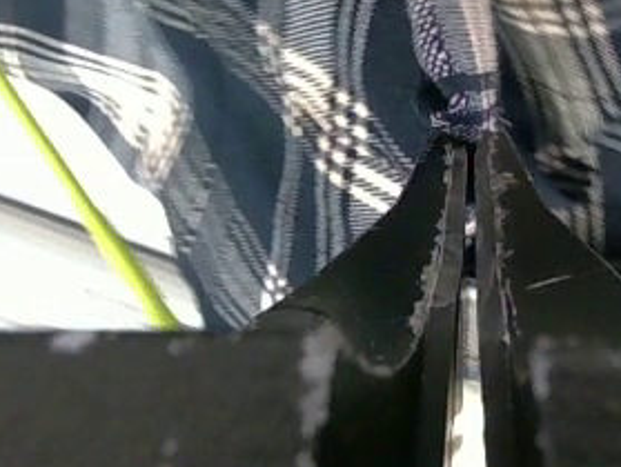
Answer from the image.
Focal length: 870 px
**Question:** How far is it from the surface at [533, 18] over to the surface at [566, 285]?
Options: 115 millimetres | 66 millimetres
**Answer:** 115 millimetres

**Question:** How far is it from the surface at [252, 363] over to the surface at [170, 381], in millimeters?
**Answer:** 4 millimetres

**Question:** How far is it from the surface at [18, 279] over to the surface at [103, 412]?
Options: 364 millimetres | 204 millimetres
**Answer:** 364 millimetres

